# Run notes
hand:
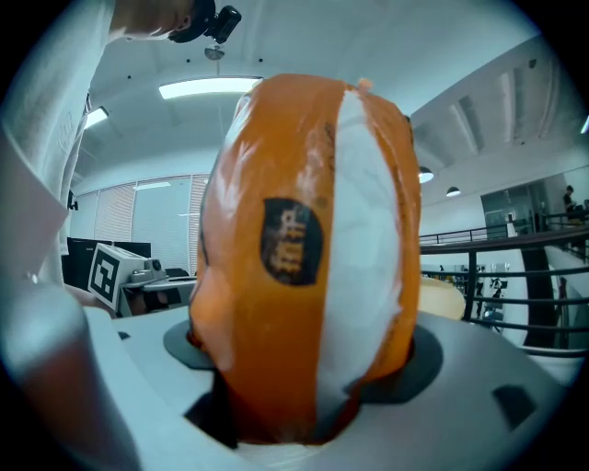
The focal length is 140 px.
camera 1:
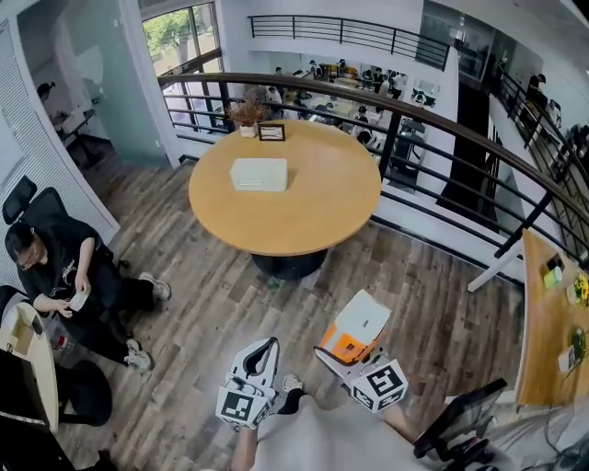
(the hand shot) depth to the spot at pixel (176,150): 1.76m
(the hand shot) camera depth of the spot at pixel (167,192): 1.69m
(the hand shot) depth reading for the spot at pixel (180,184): 1.72m
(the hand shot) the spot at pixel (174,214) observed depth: 1.69m
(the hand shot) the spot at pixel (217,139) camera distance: 1.86m
